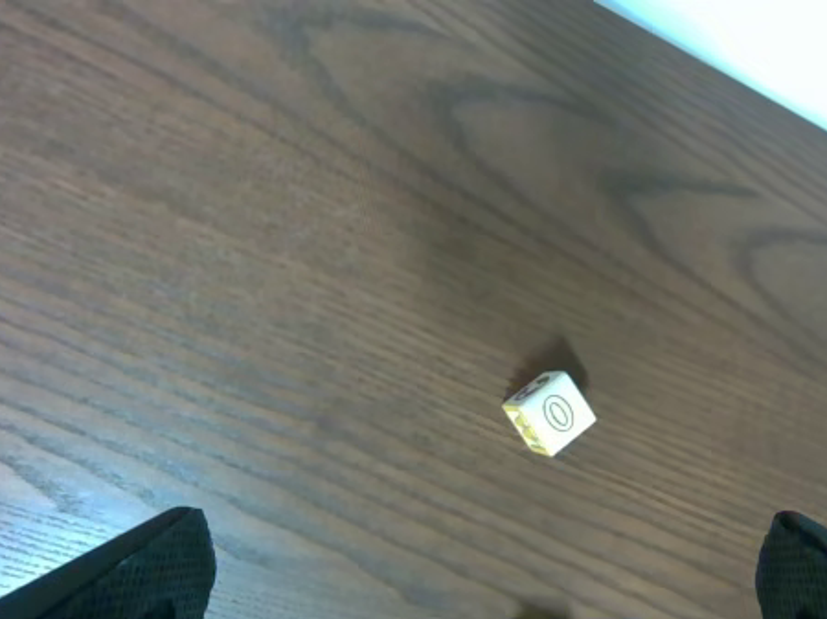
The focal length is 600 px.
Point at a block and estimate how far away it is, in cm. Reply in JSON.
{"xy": [546, 410], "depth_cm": 29.1}
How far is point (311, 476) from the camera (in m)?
0.288
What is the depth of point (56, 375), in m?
0.262
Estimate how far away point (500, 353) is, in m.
0.318
